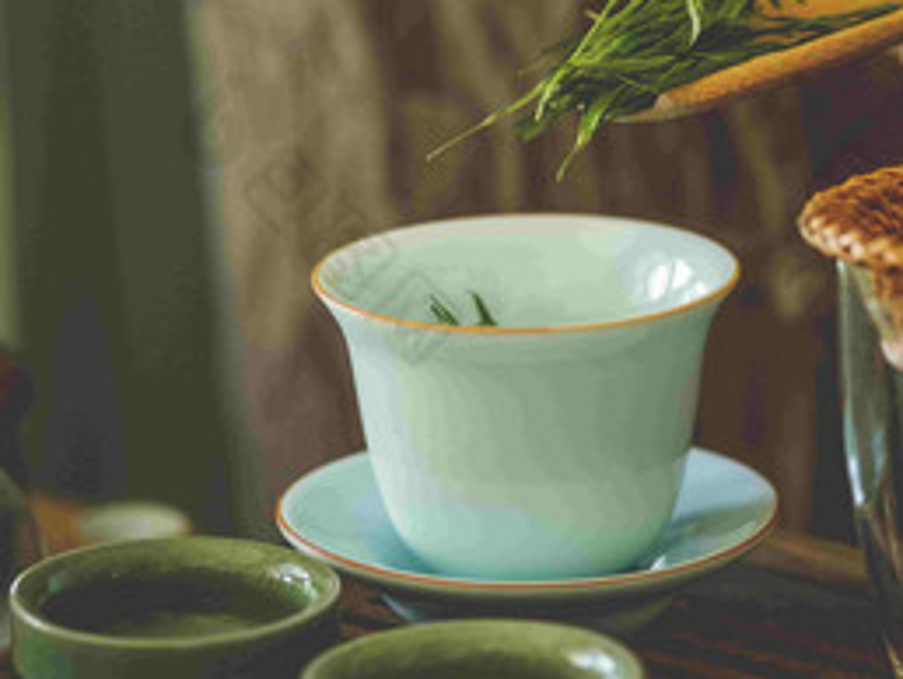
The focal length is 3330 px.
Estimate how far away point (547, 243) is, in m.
0.771
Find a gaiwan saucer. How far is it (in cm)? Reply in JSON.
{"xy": [617, 600], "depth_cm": 70.5}
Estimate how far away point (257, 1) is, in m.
1.121
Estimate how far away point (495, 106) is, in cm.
106.9
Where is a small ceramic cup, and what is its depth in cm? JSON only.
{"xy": [530, 383], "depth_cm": 70.0}
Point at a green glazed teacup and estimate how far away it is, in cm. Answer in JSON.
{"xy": [169, 624], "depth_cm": 68.4}
